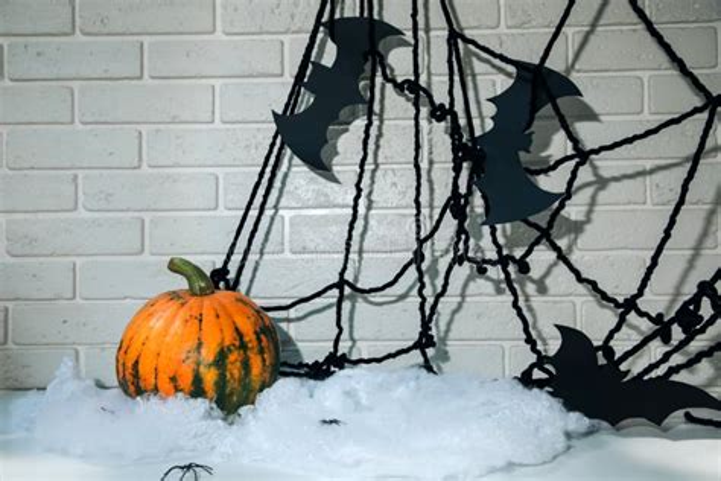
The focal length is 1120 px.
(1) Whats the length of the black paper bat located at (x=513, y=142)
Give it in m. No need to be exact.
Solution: 0.2 meters
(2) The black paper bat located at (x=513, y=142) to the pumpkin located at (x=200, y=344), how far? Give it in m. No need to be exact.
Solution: 0.5 meters
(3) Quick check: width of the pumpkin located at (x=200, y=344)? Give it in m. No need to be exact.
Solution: 0.2 meters
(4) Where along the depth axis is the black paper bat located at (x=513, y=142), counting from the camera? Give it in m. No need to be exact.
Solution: 1.6 meters
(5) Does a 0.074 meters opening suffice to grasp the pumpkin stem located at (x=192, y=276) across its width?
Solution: yes
